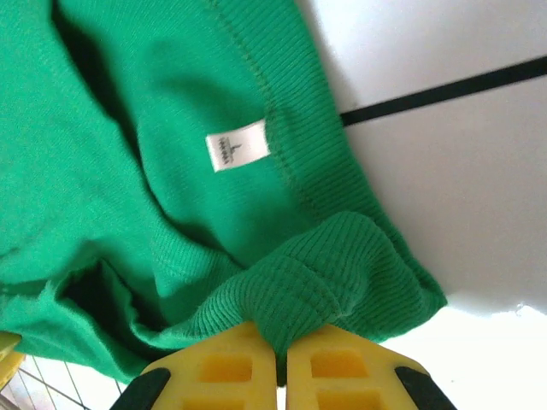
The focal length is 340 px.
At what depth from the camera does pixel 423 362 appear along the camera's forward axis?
0.341 ft

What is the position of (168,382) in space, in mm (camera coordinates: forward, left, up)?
(60, 19, -31)

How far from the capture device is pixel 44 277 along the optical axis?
262 millimetres

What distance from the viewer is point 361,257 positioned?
0.09 meters

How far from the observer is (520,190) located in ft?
0.25

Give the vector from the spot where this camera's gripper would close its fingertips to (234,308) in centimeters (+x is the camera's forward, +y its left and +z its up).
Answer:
(0.0, 1.3, 0.7)

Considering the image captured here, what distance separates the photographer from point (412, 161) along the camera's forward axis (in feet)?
0.29

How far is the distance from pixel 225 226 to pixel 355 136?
5.9cm

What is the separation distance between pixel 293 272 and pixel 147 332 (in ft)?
0.39

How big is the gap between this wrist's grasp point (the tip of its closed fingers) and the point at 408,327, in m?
0.04

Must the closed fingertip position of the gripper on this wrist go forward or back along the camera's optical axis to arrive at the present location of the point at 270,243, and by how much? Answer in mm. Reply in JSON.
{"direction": "forward", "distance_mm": 26}

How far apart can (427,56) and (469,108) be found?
1.5 cm

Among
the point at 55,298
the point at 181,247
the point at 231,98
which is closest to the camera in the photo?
the point at 231,98

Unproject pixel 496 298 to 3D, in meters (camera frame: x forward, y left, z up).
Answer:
(0.086, -0.058, -0.023)

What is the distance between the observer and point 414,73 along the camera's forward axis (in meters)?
0.08

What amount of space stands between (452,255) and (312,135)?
0.165 feet

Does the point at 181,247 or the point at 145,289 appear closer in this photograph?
the point at 181,247

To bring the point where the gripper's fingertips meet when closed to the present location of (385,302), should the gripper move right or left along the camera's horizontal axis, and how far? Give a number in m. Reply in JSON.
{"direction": "right", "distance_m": 0.030}

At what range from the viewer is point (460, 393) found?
0.10 m

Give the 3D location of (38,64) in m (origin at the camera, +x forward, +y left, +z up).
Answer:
(0.161, 0.113, 0.069)

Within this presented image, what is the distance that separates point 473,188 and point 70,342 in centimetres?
27.0

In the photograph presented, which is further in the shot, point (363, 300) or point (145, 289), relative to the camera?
point (145, 289)

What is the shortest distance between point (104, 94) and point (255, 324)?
0.12m

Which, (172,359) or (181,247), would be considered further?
(181,247)

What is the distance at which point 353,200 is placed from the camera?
0.322 feet

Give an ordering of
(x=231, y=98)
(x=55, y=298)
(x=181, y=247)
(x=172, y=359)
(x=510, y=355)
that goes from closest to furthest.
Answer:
(x=172, y=359), (x=510, y=355), (x=231, y=98), (x=181, y=247), (x=55, y=298)

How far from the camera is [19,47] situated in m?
0.16
